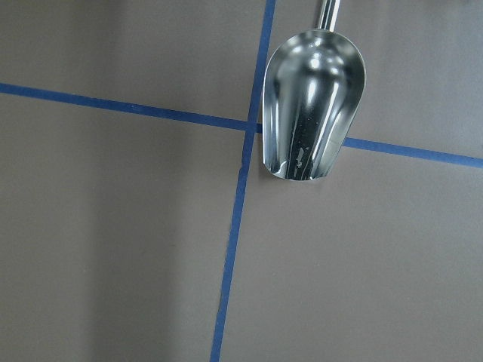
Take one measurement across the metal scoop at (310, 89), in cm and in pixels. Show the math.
Physical size ~ 9.5 cm
Opposite edges: (265, 74), (358, 105)
Apparent size = sqrt((358 - 265)**2 + (105 - 74)**2) = 98 px
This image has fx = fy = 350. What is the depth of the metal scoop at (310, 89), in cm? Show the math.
Depth = focal length * physical size / apparent size = 350 * 9.5 / 98 = 33.9 cm
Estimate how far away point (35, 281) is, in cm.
36.7
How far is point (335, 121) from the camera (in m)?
0.343
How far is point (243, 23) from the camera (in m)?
0.364
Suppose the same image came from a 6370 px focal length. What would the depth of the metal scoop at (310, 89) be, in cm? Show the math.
Depth = focal length * physical size / apparent size = 6370 * 9.5 / 98 = 617.5 cm
